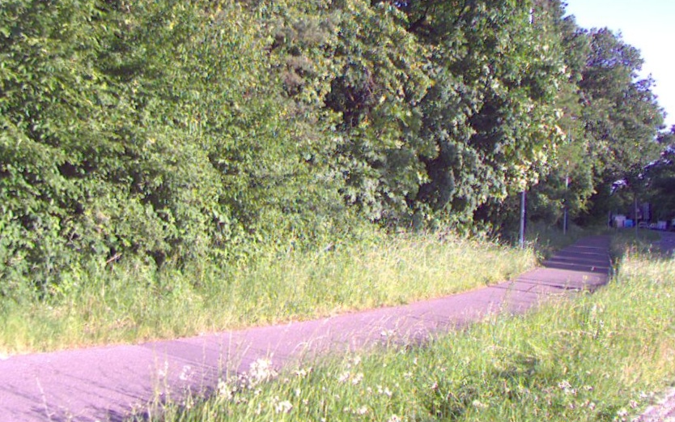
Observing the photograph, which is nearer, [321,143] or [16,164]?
[16,164]

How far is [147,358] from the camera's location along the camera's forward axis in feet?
24.2

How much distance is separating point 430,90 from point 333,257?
8782mm

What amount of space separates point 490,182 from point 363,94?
14.2ft

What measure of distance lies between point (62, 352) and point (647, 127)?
260 ft

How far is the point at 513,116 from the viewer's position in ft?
73.6

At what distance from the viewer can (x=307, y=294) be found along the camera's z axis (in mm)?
12064

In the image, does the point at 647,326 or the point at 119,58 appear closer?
the point at 647,326

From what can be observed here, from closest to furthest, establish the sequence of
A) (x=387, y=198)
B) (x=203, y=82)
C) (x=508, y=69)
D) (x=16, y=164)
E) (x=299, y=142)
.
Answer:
(x=16, y=164), (x=203, y=82), (x=299, y=142), (x=387, y=198), (x=508, y=69)

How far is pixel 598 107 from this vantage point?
76.4m

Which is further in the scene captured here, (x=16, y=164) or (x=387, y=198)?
(x=387, y=198)

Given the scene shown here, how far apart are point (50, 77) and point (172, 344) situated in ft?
13.0

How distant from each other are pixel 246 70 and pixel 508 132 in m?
10.0

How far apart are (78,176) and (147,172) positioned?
1135mm

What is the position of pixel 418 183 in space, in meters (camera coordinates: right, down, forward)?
(1.80, -0.61, 19.02)

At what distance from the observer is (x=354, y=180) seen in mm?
18762

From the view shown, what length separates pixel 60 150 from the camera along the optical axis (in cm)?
923

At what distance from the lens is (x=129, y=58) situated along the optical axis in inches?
395

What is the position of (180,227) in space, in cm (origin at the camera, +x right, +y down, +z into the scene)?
(-216, 21, 1086)

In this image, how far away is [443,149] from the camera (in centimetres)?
2250

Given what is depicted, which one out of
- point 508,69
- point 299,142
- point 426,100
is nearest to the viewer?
point 299,142

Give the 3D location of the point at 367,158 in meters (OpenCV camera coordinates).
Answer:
(0.67, -1.19, 19.25)

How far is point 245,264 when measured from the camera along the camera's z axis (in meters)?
12.1
